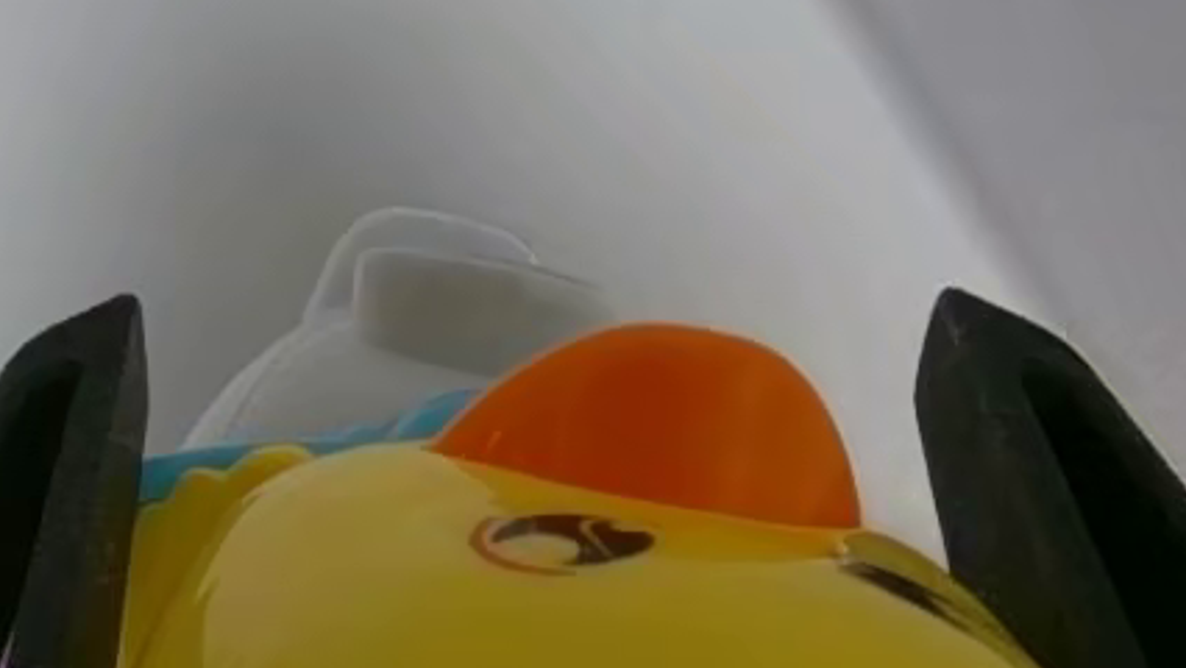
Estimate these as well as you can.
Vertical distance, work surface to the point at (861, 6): 0.0 inches
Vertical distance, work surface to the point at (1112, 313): 0.6 inches
